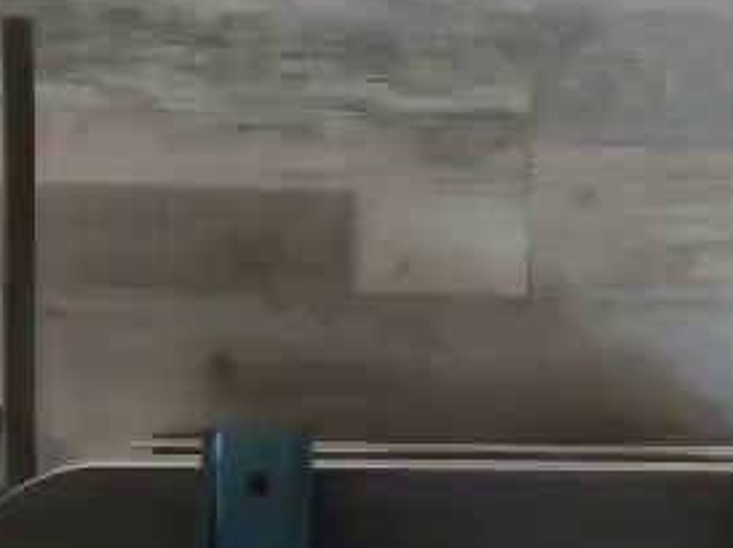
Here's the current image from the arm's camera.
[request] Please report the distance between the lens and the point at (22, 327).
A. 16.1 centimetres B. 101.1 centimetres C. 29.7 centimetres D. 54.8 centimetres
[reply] B
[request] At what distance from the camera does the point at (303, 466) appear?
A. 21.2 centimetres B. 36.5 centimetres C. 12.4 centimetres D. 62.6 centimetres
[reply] D
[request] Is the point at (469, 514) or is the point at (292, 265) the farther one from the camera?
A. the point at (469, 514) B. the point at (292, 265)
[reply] B
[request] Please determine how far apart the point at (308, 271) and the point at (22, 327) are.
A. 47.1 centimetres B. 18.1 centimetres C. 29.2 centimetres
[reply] B
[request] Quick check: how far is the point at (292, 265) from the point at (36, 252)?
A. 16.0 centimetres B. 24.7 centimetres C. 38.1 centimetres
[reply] A
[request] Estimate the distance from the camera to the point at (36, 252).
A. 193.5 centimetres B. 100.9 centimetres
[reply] B
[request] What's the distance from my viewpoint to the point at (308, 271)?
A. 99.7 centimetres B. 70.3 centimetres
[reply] A
